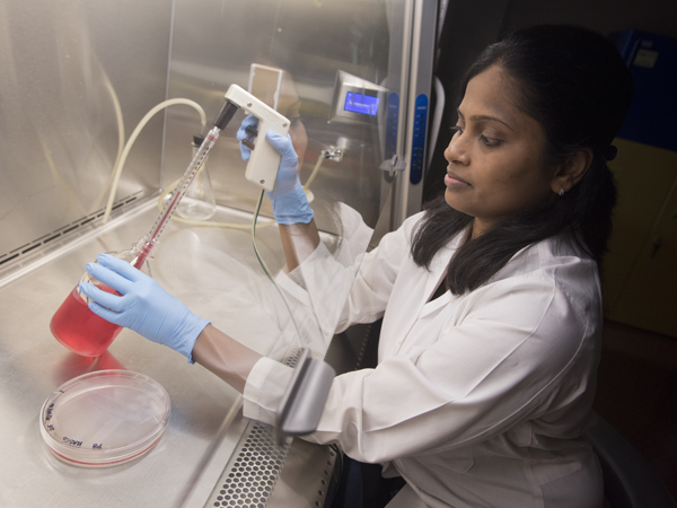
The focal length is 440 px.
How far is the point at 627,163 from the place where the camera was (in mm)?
2896

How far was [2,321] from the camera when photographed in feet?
2.94

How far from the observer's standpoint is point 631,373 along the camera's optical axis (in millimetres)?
2887

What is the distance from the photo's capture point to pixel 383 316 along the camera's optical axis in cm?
127

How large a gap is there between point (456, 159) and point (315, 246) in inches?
14.6

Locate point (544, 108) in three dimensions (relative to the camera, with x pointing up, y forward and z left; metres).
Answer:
(0.27, 0.81, -0.38)

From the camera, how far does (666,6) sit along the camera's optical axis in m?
2.36

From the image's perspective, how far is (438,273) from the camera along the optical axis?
3.55 feet

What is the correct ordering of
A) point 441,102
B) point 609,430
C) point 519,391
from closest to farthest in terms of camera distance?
point 519,391 < point 609,430 < point 441,102

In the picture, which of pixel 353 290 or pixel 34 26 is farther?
pixel 353 290

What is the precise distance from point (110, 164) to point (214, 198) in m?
0.43

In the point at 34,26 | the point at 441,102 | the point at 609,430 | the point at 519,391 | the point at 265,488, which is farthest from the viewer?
the point at 441,102

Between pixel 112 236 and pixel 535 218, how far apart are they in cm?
109

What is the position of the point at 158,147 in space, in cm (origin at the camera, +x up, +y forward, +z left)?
(35, 144, 58)

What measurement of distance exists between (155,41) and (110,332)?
0.89m

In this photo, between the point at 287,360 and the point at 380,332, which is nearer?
the point at 287,360

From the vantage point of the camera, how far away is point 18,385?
77 centimetres

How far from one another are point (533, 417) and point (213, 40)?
1.19 meters

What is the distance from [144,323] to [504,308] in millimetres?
636

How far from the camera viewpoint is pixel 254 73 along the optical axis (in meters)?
1.05

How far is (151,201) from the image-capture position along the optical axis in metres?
1.45

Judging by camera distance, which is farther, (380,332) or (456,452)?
(380,332)

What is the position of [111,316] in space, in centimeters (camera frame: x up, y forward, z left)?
(-11, 75, 39)
